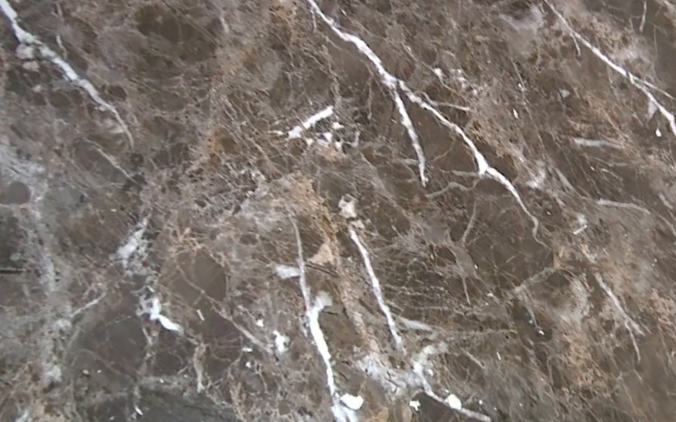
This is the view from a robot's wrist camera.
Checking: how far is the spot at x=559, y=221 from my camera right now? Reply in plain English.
The camera is 33.4cm from the spot at x=559, y=221.
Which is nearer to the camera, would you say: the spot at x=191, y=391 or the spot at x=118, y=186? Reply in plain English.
It's the spot at x=191, y=391.
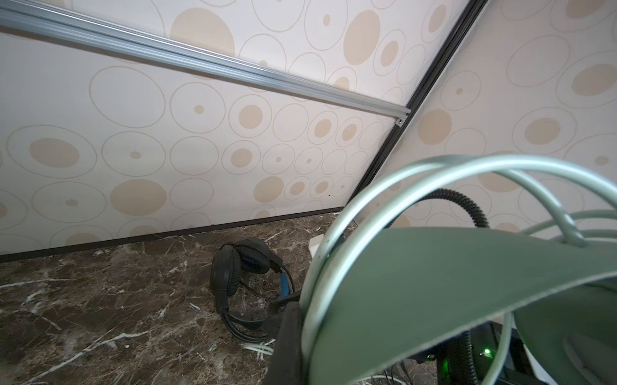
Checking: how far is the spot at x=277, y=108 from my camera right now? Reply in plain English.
The camera is 53.0cm from the spot at x=277, y=108.
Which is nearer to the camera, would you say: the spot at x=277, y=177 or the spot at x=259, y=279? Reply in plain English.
It's the spot at x=259, y=279.
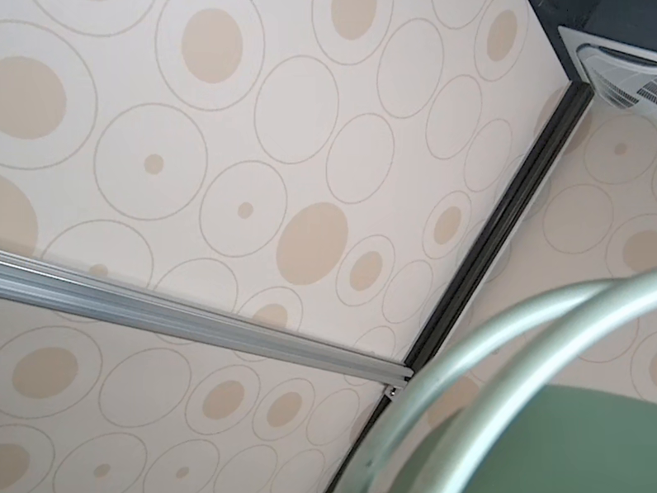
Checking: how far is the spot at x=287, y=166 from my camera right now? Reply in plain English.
The camera is 61.7cm from the spot at x=287, y=166.
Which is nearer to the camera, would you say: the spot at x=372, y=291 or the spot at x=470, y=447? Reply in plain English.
It's the spot at x=470, y=447.
